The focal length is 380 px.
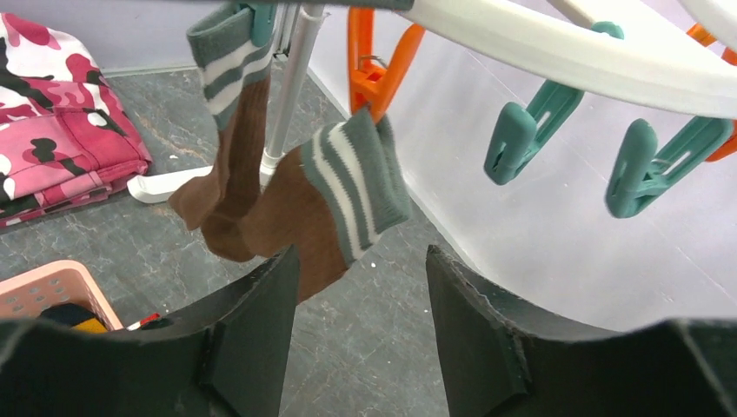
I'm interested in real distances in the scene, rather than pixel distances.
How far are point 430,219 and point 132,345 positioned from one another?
0.618 m

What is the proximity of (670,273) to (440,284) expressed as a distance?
458 millimetres

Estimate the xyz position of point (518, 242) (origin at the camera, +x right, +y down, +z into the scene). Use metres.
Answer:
(0.230, 0.050, 0.567)

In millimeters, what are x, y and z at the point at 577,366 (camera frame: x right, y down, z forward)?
(27, 20, 47)

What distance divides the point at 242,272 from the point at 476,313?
1.409 ft

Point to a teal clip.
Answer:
(256, 13)

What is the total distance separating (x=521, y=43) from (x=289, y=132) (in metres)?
0.568

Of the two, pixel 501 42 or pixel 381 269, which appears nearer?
pixel 501 42

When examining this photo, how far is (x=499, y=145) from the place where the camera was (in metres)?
0.157

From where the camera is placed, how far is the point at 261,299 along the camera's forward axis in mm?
94

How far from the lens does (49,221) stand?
0.423 m

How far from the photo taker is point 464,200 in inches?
24.29

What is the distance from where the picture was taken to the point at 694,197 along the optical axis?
0.398 metres

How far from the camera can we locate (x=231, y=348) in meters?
0.074

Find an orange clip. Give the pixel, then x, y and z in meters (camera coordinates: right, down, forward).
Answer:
(374, 69), at (0.003, -0.058, 0.156)

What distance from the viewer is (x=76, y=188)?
42.6cm

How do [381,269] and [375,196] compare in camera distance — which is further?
[381,269]

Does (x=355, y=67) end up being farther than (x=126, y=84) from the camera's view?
No

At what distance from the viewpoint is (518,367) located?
6.1cm
